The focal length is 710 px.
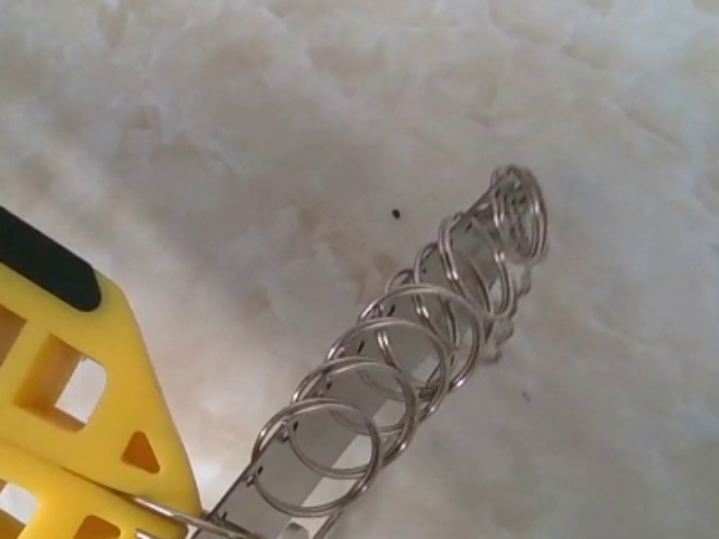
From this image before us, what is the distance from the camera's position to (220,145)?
0.974 ft

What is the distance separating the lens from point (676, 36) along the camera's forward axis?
0.932ft

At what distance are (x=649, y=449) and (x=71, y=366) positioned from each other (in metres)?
0.180

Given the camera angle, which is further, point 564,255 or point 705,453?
point 564,255

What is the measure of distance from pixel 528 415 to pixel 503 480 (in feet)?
0.073

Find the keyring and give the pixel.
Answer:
(406,352)

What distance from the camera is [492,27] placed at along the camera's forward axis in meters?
0.300

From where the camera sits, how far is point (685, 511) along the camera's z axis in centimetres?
21.2

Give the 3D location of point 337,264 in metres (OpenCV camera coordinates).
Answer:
(-0.009, -0.002, 0.264)

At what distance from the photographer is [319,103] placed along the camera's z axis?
0.298 metres

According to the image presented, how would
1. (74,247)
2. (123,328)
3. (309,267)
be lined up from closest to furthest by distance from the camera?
1. (123,328)
2. (309,267)
3. (74,247)

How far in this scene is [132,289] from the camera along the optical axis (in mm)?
273

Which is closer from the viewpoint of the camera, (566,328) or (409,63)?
(566,328)

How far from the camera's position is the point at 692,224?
250 mm

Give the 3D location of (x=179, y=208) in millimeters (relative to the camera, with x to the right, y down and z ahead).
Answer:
(-74, -25, 286)

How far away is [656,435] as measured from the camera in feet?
0.729

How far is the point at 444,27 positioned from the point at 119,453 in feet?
0.827

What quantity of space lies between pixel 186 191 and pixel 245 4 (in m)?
0.101
